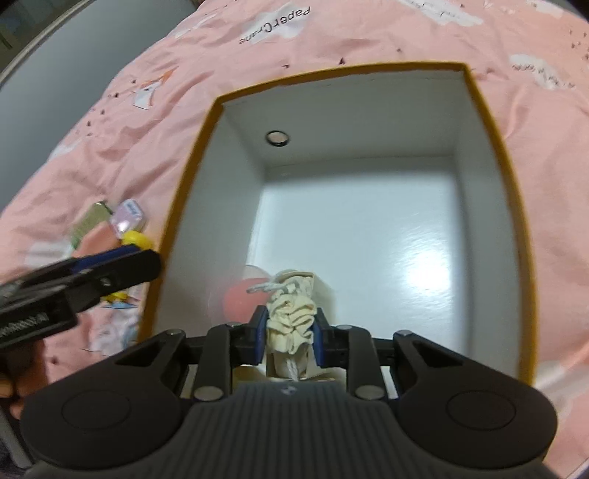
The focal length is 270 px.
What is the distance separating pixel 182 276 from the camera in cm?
19.2

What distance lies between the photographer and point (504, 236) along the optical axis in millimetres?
123

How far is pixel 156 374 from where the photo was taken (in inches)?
2.37

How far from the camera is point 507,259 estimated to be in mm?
118

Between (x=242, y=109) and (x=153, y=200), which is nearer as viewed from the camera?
(x=242, y=109)

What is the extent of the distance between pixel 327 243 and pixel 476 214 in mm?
136

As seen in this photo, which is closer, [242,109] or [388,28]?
[242,109]

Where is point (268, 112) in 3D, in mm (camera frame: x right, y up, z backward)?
(-20, 125, -232)

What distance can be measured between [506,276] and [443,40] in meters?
0.429

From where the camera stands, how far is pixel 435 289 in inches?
8.04

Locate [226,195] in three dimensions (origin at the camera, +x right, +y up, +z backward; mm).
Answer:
(-58, 48, -243)

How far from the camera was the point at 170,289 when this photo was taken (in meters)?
0.180

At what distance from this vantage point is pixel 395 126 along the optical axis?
0.223 m

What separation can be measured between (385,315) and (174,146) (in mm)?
321

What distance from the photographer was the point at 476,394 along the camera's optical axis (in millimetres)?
49

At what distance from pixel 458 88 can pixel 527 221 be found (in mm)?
133

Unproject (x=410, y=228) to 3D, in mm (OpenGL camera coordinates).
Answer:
(108, 17, -232)

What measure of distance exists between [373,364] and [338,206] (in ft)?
0.683

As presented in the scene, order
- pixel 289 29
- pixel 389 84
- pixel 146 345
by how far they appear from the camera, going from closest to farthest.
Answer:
pixel 146 345 → pixel 389 84 → pixel 289 29

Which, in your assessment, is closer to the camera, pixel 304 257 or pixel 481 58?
pixel 304 257

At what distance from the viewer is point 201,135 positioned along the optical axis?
0.207m

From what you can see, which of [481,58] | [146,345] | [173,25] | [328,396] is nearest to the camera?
[328,396]

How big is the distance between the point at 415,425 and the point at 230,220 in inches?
9.03
